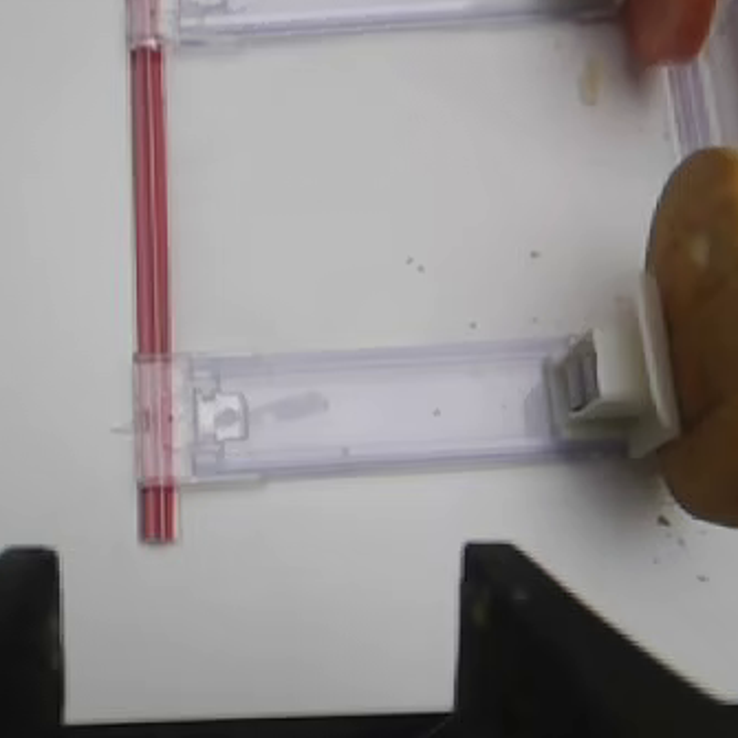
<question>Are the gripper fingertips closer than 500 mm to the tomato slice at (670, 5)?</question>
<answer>yep</answer>
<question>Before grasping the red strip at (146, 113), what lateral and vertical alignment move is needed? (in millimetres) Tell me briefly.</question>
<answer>About 32 mm to the left and 22 mm up.</answer>
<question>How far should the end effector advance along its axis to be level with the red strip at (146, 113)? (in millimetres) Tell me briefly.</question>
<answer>Looks like 243 mm.</answer>
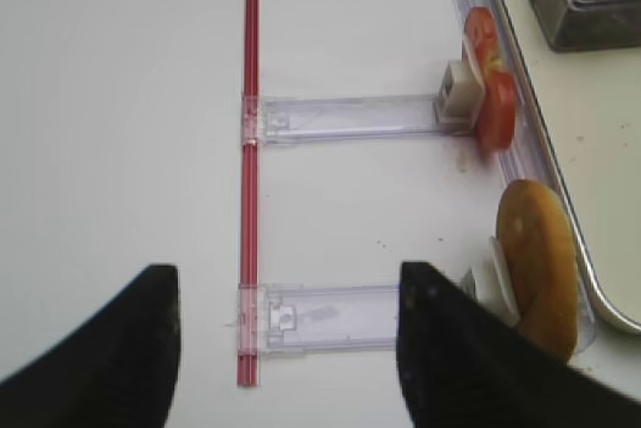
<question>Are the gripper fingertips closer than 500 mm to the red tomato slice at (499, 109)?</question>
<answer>yep</answer>
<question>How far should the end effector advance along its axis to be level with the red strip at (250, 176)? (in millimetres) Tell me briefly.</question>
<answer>Looks like 256 mm.</answer>
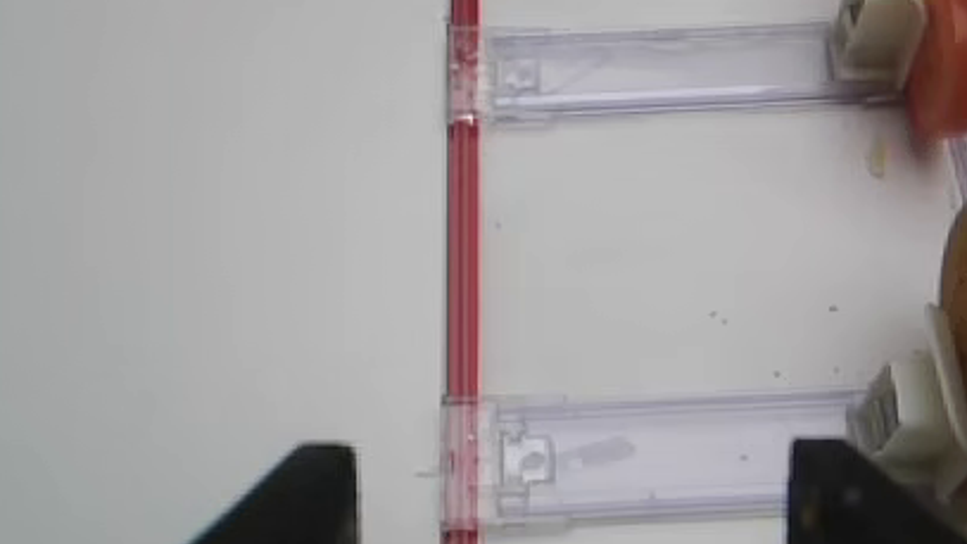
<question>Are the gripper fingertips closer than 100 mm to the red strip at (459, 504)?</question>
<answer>nope</answer>
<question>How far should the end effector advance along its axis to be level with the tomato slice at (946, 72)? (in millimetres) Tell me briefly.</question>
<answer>Looks like 234 mm.</answer>
